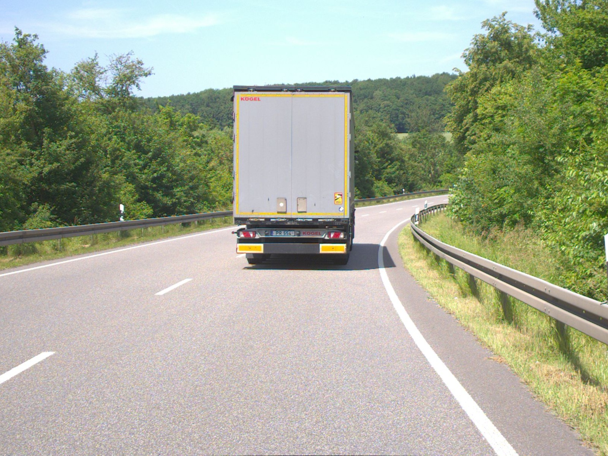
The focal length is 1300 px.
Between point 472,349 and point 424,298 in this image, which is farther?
point 424,298

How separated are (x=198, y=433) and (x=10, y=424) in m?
1.33

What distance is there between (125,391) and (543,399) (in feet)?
10.9

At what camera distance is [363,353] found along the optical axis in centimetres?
1309

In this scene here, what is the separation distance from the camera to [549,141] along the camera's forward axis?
34289 millimetres

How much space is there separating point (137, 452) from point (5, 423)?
140 cm

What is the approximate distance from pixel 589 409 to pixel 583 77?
92.8 feet

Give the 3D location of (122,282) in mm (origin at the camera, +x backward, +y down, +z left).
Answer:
(-23332, 979, 3259)

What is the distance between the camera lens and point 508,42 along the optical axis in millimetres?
71218

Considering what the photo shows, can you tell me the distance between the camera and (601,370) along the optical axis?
39.4ft

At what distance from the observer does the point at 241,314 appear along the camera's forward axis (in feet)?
57.6

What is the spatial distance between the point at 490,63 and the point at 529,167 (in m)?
38.5

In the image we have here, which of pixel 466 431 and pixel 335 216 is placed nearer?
pixel 466 431

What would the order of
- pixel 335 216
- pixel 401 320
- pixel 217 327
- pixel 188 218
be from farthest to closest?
pixel 188 218 → pixel 335 216 → pixel 401 320 → pixel 217 327

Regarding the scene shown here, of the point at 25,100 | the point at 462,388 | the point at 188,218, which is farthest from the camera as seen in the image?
the point at 188,218

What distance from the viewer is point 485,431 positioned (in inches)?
343

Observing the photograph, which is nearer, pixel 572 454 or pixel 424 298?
pixel 572 454

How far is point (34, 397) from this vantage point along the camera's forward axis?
10.1m

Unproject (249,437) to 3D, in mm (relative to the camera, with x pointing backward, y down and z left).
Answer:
(-8485, 1357, 357)

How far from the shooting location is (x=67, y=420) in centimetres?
899

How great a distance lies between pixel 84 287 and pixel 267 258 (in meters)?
7.88

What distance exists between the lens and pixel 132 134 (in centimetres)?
5969

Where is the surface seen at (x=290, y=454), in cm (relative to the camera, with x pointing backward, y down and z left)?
(-791, 137, 8)
